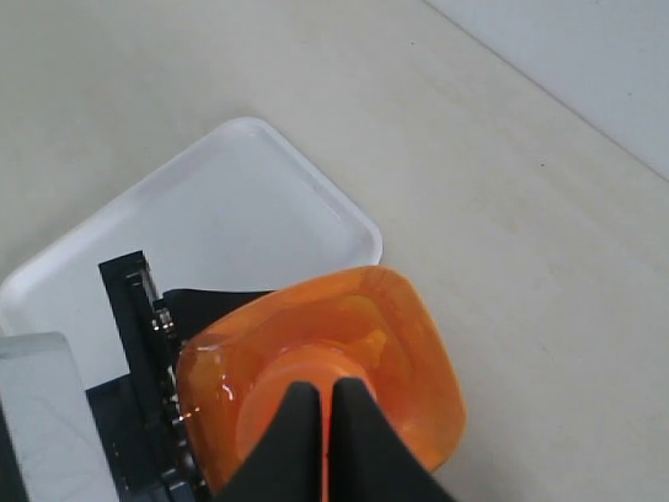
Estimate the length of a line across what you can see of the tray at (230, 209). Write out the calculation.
Real size ≈ 25.7 cm
Edge pixels: (0, 323), (329, 181)
Size in the image = √((329 - 0)² + (323 - 181)²) = 358 px
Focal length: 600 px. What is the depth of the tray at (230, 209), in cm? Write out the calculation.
Depth = focal length × real size / size in the image = 600 × 25.7 / 358 = 43.1 cm
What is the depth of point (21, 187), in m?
0.489
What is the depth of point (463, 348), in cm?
36.9
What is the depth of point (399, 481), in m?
0.082
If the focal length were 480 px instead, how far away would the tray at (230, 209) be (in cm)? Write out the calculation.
Depth = focal length × real size / size in the image = 480 × 25.7 / 358 = 34.5 cm
